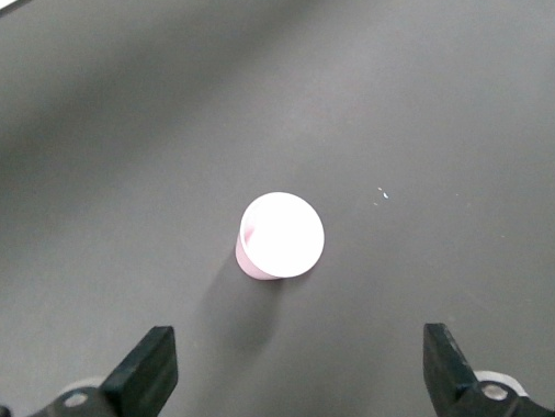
### 5.5 cm: is the upright pink cup wider than that?
yes

### From where this photo was taken, how far away is the upright pink cup? Roughly is fine.
roughly 39 cm

